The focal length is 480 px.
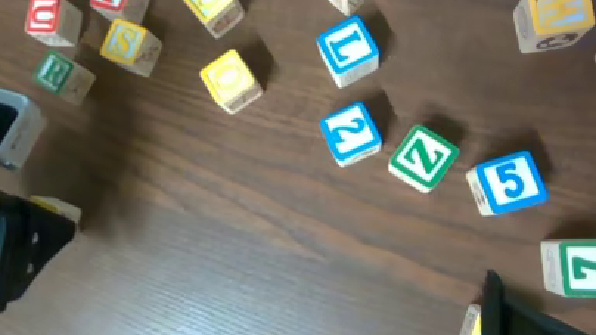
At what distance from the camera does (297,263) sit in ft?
1.088

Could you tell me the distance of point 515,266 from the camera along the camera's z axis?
312 mm

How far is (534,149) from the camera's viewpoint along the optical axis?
31.9 centimetres

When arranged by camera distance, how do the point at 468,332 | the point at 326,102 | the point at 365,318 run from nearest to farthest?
1. the point at 468,332
2. the point at 365,318
3. the point at 326,102

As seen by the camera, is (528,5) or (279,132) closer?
(528,5)

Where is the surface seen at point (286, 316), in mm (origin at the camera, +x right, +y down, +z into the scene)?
(-8, 102, 328)

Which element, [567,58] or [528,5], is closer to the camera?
[528,5]

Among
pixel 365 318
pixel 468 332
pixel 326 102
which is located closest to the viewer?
pixel 468 332

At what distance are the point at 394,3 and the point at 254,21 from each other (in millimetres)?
99

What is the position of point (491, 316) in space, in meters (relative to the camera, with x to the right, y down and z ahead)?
(0.036, 0.028, 0.096)

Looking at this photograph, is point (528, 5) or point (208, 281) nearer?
point (528, 5)

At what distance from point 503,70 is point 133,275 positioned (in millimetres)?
292

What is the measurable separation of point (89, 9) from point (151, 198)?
0.562 ft

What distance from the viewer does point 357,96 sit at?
0.340 metres

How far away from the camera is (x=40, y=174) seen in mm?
371

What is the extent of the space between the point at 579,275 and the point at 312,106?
18.4 centimetres

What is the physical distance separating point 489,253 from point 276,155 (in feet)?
0.489

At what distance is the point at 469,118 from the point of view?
0.327m

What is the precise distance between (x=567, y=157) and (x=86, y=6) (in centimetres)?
37.0

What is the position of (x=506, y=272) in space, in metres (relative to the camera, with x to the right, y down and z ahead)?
(0.126, 0.064, 0.313)

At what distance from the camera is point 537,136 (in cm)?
32.0

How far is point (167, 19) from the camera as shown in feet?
1.213

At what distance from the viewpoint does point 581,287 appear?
0.280 m
